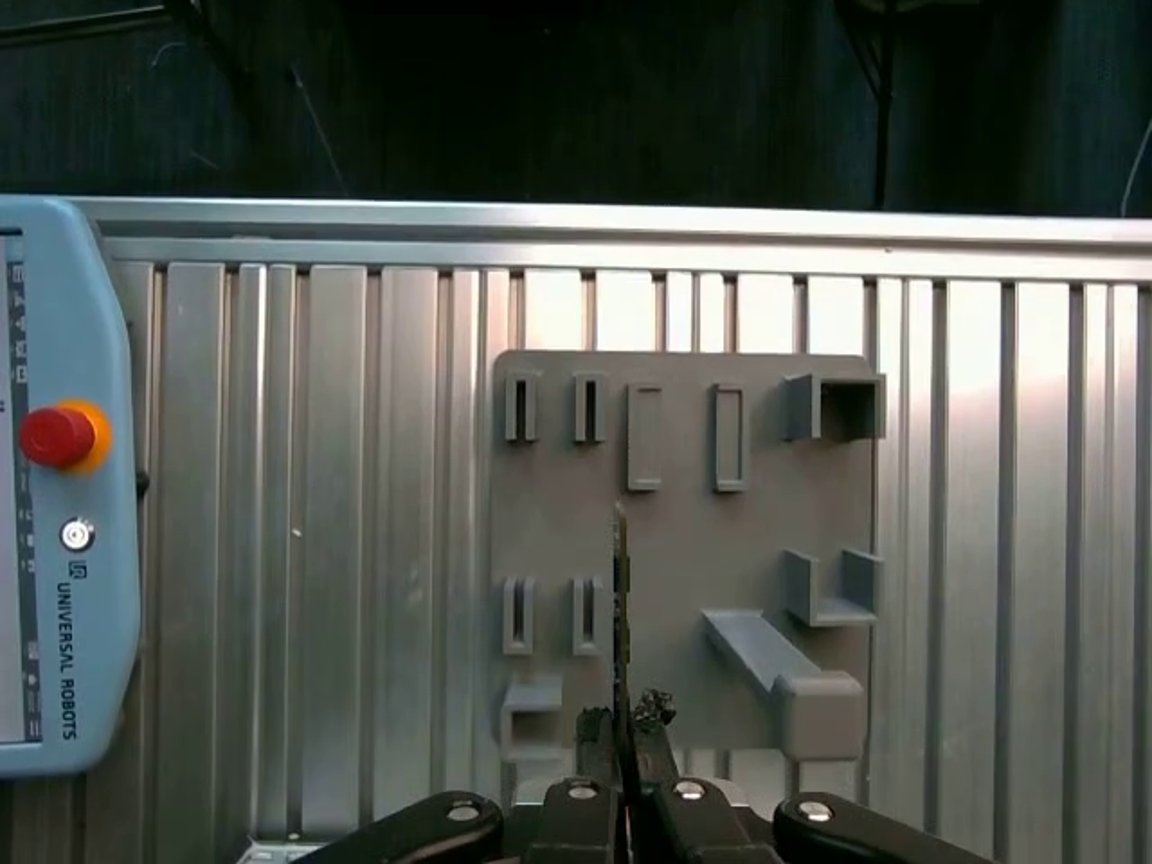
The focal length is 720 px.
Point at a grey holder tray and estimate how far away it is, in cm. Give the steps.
Pixel: (738, 458)
Endpoints: (683, 746), (688, 355)
Size in the image = sqrt((688 - 683)^2 + (746 - 355)^2) = 391 px
Physical size: about 21.5 cm
Distance = focal length * physical size / size in the image = 720 * 21.5 / 391 = 39.6 cm
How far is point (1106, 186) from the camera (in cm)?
119.9
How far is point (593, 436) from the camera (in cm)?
37.4
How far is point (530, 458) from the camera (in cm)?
38.8
